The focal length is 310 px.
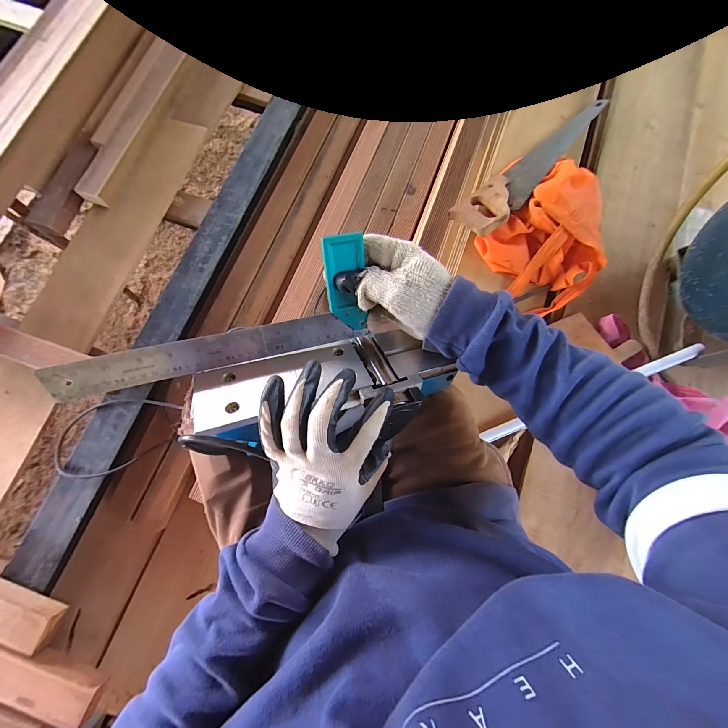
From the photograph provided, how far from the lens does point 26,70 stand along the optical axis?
2.675 ft

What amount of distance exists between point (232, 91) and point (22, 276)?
1.842 m

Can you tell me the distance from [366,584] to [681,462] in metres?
0.260

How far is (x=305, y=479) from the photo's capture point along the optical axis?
259 millimetres

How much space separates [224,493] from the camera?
13.49 inches

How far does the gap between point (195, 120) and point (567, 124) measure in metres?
1.052

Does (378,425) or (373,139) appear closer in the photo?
(378,425)

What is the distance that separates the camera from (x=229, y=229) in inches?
34.96

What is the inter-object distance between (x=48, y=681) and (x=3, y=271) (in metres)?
2.226

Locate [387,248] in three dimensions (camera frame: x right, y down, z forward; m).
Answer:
(0.023, -0.113, 0.302)

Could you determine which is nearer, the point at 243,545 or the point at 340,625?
the point at 340,625

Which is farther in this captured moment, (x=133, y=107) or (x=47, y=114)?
(x=133, y=107)

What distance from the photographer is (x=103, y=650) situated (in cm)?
72.7

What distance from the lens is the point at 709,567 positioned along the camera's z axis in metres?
0.178

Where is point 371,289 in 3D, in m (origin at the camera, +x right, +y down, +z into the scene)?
(0.007, -0.072, 0.296)

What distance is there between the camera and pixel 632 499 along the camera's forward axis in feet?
0.794

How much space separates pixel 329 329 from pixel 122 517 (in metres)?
0.811

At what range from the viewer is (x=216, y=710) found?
22.7 centimetres

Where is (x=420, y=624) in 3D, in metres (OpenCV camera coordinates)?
(0.040, 0.184, 0.218)

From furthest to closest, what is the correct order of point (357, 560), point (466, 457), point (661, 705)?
point (466, 457) → point (357, 560) → point (661, 705)

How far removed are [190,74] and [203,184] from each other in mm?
1269

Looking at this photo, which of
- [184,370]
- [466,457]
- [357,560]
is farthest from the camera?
[466,457]

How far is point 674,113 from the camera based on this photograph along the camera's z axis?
75.4cm
